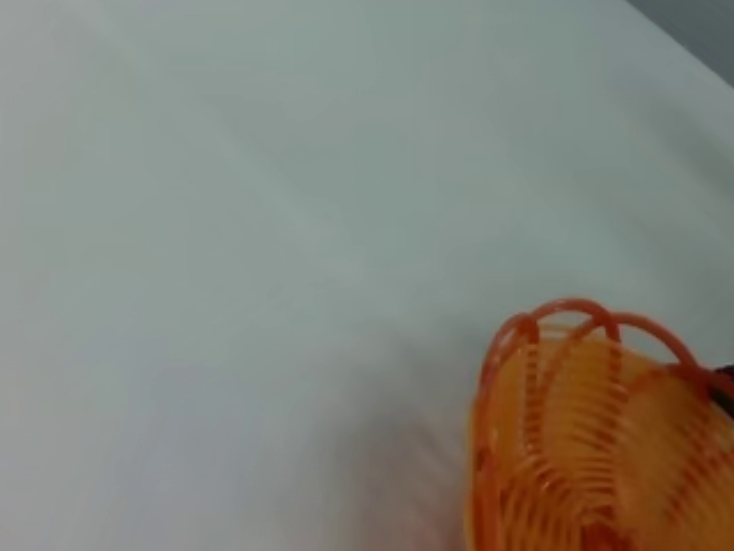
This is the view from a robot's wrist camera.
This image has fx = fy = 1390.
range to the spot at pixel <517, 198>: 53.0 centimeters
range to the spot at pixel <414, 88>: 54.9 centimeters
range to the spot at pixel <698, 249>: 58.5 centimeters
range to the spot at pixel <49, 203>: 37.9 centimeters
